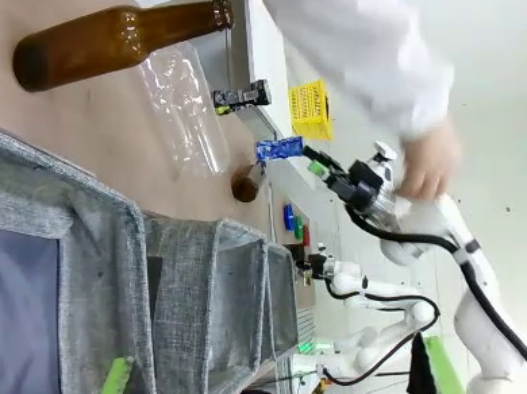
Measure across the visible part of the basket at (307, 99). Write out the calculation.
Real size ≈ 27.4 cm
Opposite edges: (307, 84), (313, 137)
Apparent size = sqrt((313 - 307)^2 + (137 - 84)^2) = 53 px
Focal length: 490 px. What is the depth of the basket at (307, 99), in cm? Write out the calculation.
Distance from the camera = focal length * real size / apparent size = 490 * 27.4 / 53 = 253.3 cm
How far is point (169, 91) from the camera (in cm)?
72.2
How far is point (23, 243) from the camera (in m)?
0.370
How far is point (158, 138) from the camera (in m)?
0.669
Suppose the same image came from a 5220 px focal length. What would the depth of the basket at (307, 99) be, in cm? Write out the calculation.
Distance from the camera = focal length * real size / apparent size = 5220 * 27.4 / 53 = 2698.6 cm
